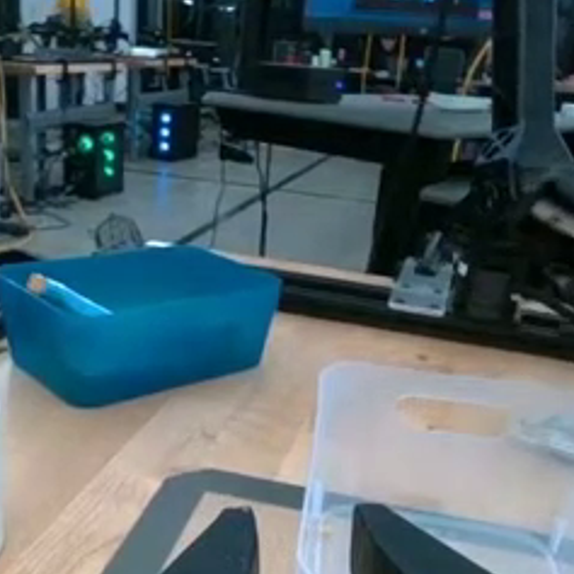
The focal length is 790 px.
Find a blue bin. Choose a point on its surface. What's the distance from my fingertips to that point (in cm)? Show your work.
Where the fingertips would meet: pixel (300, 530), depth ≈ 11.0 cm
Blue bin: pixel (141, 357), depth ≈ 53.2 cm
Forward = object depth - fingertip depth = 53.2 - 11.0 = 42.2 cm
Right of the fingertips ≈ -6.8 cm
Down from the fingertips ≈ -4.3 cm
Straight-line distance = √(forward² + right² + down²) = √(42.2² + (-6.8)² + (-4.3)²) = 43.0 cm
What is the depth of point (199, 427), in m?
0.515
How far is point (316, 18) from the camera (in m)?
1.136
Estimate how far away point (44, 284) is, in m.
0.537
